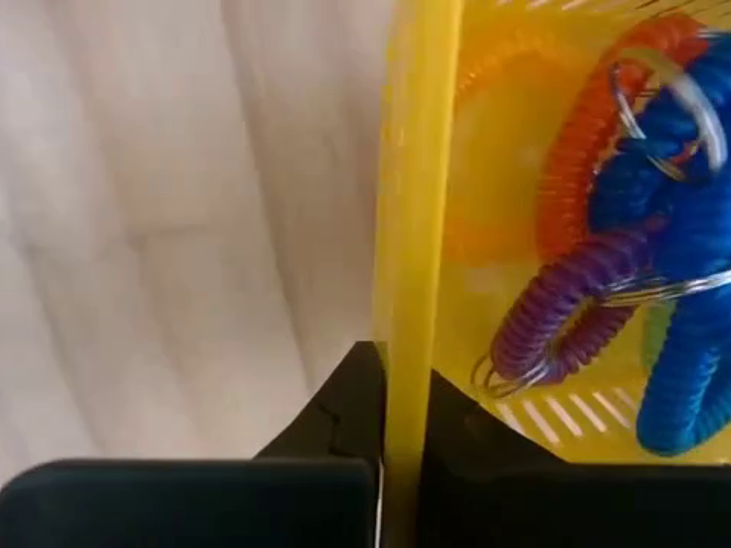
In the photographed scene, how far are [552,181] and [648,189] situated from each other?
22mm

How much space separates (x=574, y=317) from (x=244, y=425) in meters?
0.090

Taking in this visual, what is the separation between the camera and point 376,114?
0.129 meters

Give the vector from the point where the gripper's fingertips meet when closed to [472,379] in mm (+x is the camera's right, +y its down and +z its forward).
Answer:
(24, 9, 24)

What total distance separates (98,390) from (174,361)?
19mm

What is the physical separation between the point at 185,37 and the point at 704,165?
0.112 m

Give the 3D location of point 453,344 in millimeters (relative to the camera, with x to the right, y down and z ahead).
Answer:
(23, 19, 132)

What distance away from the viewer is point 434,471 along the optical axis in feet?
0.208

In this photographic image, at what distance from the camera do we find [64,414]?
0.112 m

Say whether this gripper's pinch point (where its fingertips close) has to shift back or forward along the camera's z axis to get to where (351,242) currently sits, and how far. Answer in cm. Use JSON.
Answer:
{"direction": "forward", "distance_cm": 2.3}

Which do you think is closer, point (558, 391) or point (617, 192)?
point (617, 192)

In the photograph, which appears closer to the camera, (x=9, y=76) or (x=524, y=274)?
(x=9, y=76)

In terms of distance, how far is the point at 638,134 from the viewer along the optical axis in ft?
0.357

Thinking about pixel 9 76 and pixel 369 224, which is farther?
pixel 369 224

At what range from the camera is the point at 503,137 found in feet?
0.408

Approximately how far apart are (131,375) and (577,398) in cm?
11.9

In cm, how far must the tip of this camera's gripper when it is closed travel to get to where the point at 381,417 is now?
3.8

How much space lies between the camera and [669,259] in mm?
105

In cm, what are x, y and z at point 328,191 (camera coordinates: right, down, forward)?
(-1.0, -2.1, 12.8)

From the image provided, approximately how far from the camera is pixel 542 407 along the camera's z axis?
0.138 metres

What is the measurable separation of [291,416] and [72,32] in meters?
0.105

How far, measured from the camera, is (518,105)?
12.3 centimetres

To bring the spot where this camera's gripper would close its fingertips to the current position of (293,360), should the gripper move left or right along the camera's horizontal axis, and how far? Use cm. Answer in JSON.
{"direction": "left", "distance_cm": 2.4}

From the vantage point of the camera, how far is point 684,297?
107 mm

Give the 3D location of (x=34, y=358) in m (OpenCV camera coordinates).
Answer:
(-0.076, 0.019, 0.107)
